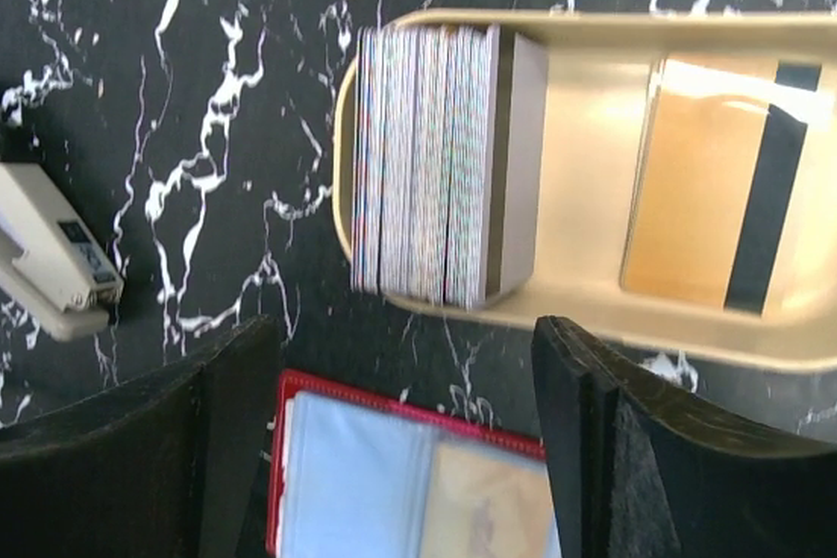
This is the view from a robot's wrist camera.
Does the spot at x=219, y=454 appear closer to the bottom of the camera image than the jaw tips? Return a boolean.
true
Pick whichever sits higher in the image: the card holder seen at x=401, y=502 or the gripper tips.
the gripper tips
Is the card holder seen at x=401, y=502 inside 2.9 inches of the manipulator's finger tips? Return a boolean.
false
